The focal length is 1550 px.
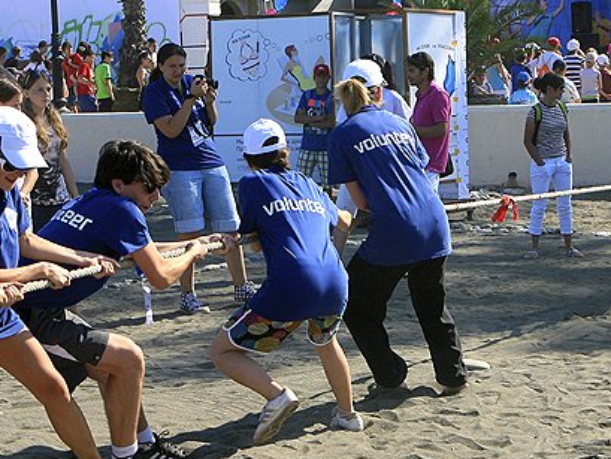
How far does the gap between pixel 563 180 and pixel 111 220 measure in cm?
699

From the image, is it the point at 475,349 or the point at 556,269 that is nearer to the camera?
the point at 475,349

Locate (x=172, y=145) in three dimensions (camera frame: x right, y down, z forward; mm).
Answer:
(-879, -554, 10341)

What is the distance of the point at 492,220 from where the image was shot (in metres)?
14.9

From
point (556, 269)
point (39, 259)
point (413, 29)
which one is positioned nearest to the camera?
point (39, 259)

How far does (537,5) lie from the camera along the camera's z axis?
2889 centimetres

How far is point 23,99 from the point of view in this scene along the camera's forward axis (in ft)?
30.1

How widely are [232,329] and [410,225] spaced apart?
1206mm

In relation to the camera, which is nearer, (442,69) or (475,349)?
(475,349)

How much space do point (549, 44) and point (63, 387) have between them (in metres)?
21.3

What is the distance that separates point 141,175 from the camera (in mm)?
6276

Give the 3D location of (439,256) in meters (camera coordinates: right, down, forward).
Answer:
(0.68, 0.14, 7.79)

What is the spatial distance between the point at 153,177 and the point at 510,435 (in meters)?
2.16

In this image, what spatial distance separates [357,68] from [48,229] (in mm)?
2167

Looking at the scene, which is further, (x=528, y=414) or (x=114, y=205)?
(x=528, y=414)

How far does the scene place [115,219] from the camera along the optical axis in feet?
20.6

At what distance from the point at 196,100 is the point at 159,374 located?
2226mm

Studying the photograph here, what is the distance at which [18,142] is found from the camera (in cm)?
547

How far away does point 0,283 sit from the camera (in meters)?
5.57

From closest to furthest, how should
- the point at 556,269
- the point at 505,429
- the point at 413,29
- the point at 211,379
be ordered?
the point at 505,429 < the point at 211,379 < the point at 556,269 < the point at 413,29

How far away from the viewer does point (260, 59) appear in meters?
16.9

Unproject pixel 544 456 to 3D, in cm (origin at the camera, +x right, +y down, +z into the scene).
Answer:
(106, 101, 683)

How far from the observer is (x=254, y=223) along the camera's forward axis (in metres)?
6.89
